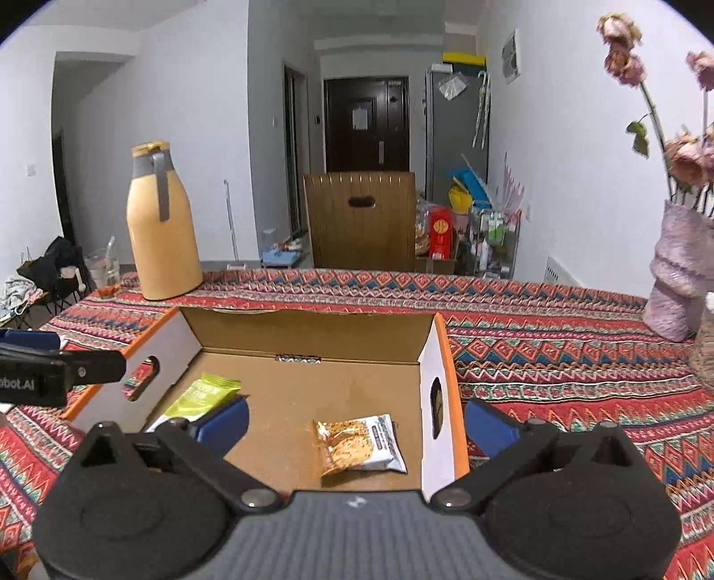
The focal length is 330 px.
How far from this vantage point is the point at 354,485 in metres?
0.25

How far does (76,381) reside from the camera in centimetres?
12.6

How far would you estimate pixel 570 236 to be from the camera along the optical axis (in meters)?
1.11

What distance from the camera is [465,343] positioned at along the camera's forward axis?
0.42 meters

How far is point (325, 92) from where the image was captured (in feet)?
12.72

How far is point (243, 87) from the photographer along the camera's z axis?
2.10m

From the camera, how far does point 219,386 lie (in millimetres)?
320

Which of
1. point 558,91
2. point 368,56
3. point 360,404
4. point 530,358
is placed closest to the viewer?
point 360,404

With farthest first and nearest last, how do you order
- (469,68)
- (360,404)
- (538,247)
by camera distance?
(469,68), (538,247), (360,404)

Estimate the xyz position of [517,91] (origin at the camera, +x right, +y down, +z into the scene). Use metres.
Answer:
(0.988, -1.427, 1.511)

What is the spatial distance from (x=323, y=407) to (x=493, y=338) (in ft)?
0.83

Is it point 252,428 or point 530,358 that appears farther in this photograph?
point 530,358

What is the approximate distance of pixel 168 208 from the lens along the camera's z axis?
1.634 ft

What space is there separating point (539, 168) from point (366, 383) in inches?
63.36

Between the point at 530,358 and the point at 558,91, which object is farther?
the point at 558,91

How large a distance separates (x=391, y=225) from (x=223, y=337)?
86.1 cm

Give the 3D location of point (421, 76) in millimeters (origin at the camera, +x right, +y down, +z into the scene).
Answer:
(864, -3328, 3550)

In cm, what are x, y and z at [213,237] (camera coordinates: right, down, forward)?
(-133.9, -78.4, 280.0)

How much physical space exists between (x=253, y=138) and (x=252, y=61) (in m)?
0.75

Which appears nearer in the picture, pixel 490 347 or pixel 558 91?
pixel 490 347

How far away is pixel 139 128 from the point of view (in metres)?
2.28

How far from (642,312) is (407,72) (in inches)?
179.41

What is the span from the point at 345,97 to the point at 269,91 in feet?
6.02
